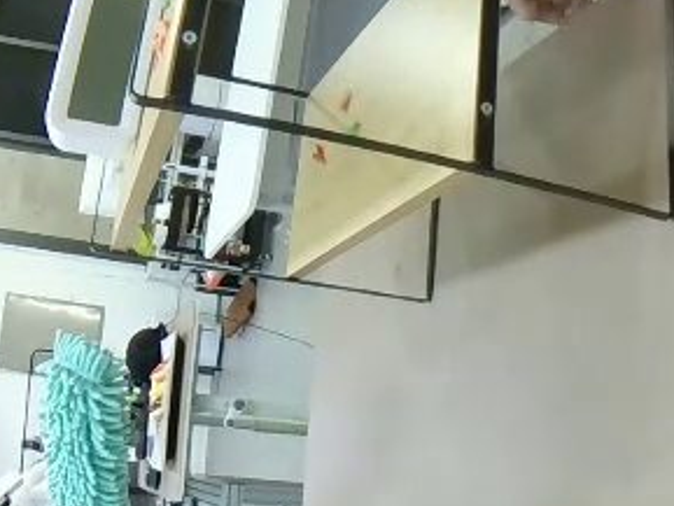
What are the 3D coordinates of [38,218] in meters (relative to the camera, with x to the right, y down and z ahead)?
(-2.081, -0.266, 5.617)

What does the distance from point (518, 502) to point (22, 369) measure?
17.509 feet

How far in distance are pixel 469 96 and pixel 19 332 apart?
216.24 inches

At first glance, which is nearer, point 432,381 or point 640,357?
point 640,357

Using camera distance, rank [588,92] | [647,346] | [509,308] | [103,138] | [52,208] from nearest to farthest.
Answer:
[647,346]
[588,92]
[509,308]
[103,138]
[52,208]

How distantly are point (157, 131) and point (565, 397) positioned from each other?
365mm

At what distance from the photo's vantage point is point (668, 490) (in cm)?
49.9

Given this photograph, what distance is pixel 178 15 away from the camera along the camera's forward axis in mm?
449

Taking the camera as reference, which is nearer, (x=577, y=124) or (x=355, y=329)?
(x=577, y=124)

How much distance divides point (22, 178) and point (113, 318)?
3.820 ft

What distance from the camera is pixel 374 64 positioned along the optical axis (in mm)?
696

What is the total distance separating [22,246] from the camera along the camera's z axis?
5546 mm

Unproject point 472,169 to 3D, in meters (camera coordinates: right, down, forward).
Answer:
(0.079, -0.050, 0.493)

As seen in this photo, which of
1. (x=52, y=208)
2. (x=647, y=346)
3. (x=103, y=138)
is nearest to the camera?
(x=647, y=346)

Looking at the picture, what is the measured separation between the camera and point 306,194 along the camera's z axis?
2.700ft

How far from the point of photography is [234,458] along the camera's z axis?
4248 mm

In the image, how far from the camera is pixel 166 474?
232.3cm

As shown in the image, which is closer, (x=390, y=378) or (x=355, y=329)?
(x=390, y=378)

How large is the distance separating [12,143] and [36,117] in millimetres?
260

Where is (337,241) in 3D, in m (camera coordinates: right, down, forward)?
(0.000, -0.010, 0.720)

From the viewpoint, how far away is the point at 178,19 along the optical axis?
44.7 cm

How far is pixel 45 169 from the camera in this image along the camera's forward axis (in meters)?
5.628

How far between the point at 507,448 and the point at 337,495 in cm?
44.9
